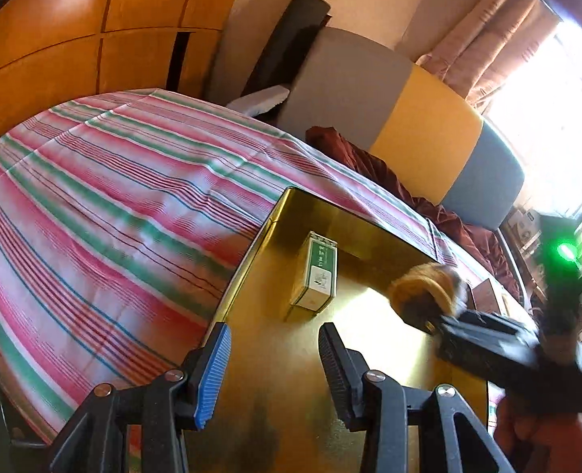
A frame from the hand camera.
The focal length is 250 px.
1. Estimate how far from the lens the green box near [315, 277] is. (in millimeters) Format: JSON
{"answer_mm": 197}
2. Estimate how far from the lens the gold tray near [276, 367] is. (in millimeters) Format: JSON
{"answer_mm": 171}
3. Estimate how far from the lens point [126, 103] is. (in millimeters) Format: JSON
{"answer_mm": 382}
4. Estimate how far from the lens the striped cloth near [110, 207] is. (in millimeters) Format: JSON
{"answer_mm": 213}
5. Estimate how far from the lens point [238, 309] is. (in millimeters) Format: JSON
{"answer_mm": 193}
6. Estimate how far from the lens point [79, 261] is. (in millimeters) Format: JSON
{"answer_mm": 161}
